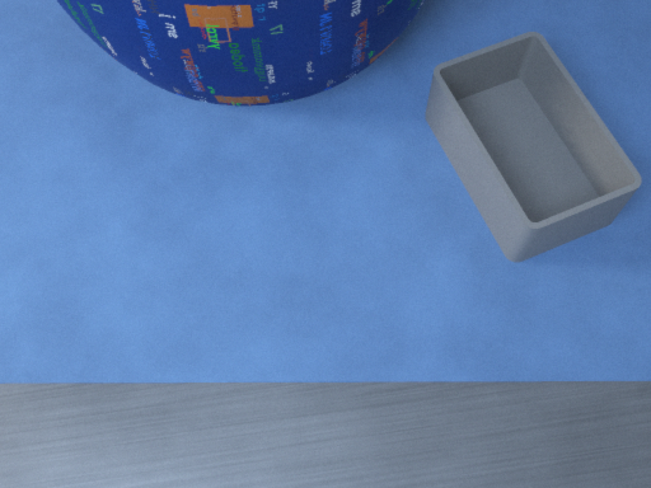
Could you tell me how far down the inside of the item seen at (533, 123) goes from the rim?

3 cm

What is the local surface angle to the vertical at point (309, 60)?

11°

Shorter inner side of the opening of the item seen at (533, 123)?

5 cm

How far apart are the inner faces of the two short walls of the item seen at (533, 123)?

9 cm

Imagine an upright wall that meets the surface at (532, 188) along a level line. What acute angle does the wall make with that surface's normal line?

0°

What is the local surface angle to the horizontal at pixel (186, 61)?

81°

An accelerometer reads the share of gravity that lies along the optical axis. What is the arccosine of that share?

25°

